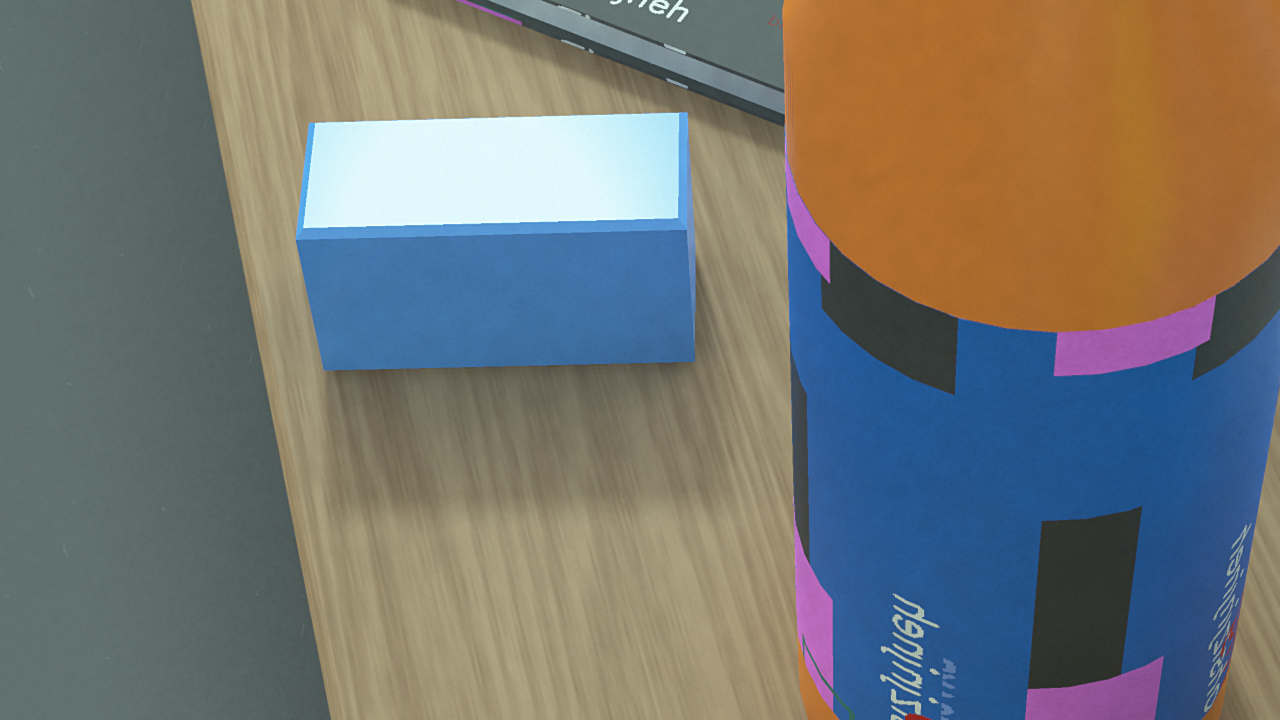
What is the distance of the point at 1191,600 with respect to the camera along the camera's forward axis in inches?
16.00

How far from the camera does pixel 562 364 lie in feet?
1.663

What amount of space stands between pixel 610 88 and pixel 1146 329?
0.212 metres

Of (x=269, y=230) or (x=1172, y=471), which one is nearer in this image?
(x=1172, y=471)

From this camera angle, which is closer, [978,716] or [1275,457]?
[978,716]

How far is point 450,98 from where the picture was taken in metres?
0.550

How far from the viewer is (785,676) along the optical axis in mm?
466

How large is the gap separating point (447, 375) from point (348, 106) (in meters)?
0.068

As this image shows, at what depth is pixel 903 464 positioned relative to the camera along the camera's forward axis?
15.02 inches

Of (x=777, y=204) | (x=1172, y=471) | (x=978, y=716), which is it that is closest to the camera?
(x=1172, y=471)

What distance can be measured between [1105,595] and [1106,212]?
7.6cm

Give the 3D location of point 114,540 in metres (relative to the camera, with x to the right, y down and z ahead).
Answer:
(-0.230, 0.079, 1.314)

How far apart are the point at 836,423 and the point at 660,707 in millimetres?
91

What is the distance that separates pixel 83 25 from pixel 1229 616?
117.4cm

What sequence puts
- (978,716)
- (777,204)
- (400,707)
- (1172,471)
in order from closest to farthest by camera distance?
(1172,471)
(978,716)
(400,707)
(777,204)

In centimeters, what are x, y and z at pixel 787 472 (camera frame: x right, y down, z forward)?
(2.4, 1.8, 49.2)

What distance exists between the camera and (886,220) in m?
0.349

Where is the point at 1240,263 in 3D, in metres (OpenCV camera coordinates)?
(0.071, -0.011, 0.352)

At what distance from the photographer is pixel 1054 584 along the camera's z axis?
1.284ft

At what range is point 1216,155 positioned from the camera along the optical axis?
33.6 centimetres

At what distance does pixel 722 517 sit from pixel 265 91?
0.130 metres

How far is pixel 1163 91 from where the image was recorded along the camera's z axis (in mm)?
331

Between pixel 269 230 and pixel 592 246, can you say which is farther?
pixel 269 230
